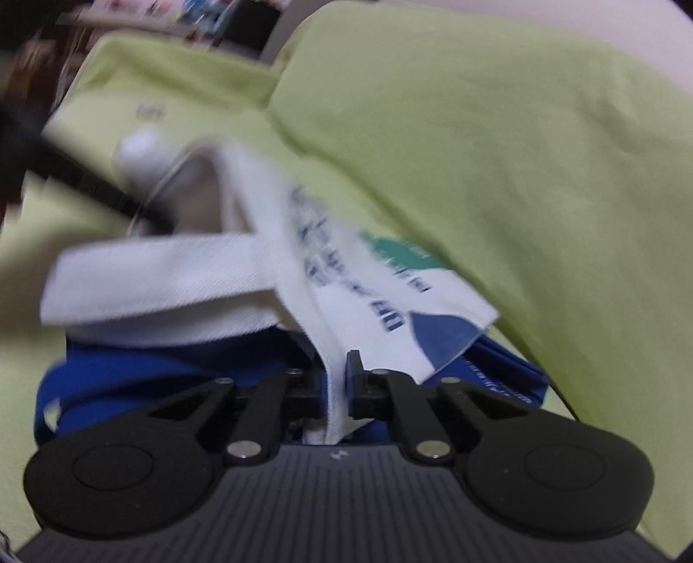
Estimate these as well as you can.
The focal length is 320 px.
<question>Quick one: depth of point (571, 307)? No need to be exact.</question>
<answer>Around 31 cm.</answer>
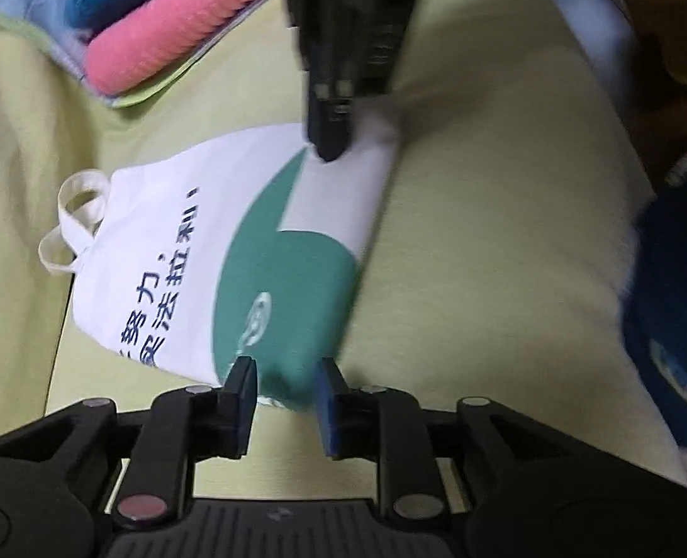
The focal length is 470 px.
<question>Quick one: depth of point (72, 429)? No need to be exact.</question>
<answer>Around 8 cm.</answer>
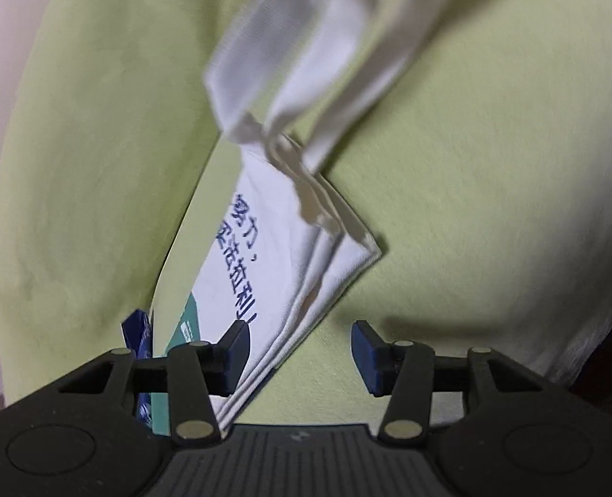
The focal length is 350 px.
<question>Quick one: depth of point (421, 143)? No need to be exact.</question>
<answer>Around 21 cm.</answer>
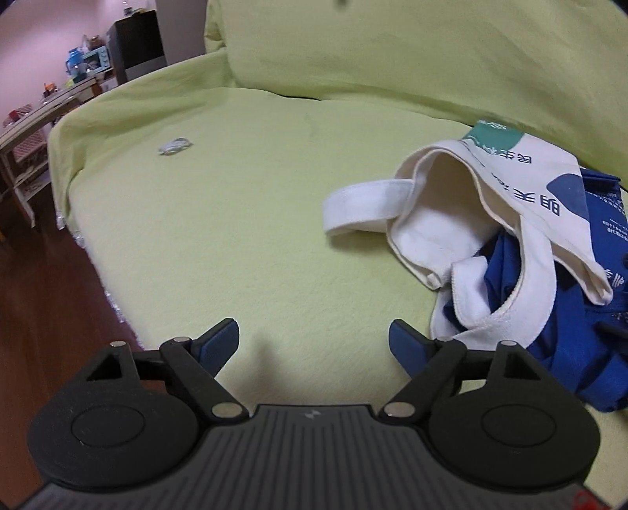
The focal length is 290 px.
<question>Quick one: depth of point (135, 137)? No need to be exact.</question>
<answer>Around 61 cm.</answer>
